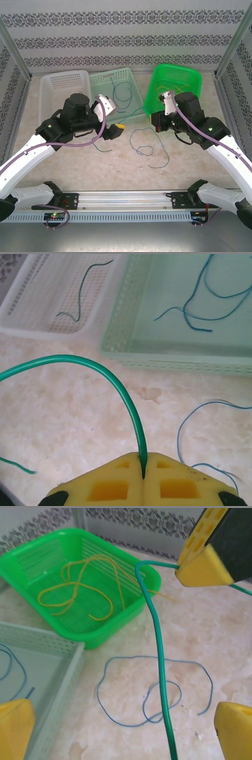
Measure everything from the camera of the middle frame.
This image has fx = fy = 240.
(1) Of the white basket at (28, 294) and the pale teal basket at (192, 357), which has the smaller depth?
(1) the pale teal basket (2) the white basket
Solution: (1)
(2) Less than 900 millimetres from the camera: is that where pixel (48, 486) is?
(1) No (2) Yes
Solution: (2)
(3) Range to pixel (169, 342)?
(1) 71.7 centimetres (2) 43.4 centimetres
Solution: (2)
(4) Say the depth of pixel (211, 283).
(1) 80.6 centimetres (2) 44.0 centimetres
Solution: (2)
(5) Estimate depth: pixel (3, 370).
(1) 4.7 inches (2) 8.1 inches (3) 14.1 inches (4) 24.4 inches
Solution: (4)
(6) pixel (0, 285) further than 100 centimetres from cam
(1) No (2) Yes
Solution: (1)
